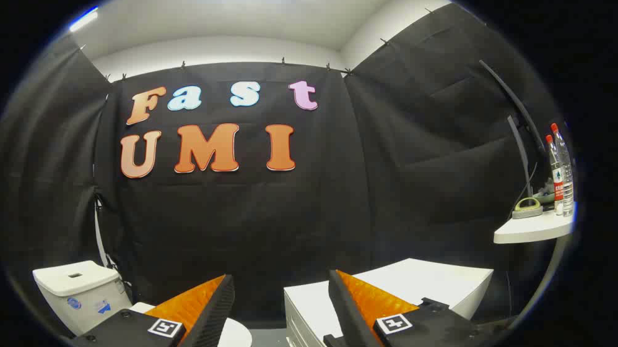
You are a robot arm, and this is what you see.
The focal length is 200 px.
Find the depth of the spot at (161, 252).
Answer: The spot at (161, 252) has a depth from the camera of 90.9 cm.
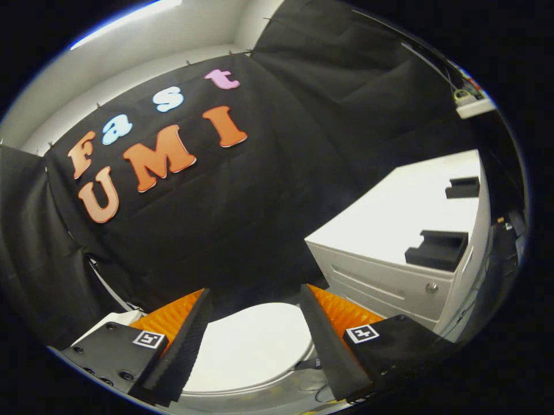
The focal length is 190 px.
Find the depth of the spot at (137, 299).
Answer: The spot at (137, 299) has a depth from the camera of 92.8 cm.
